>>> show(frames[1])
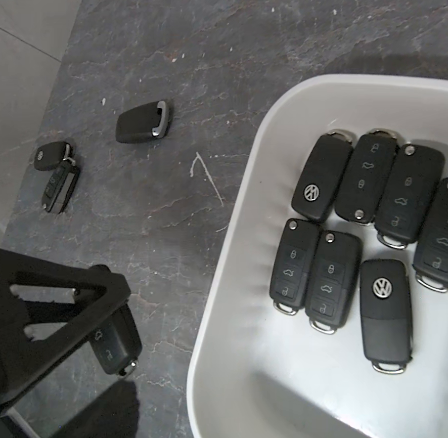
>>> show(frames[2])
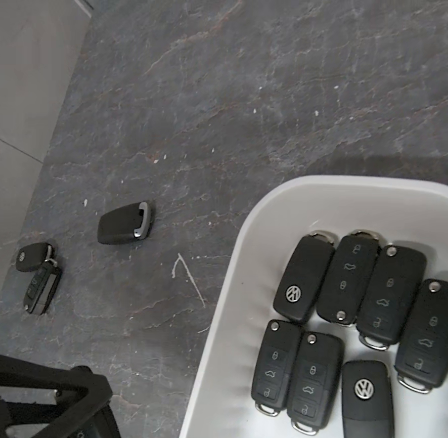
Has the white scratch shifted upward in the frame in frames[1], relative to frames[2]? yes
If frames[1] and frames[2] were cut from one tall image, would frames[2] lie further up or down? up
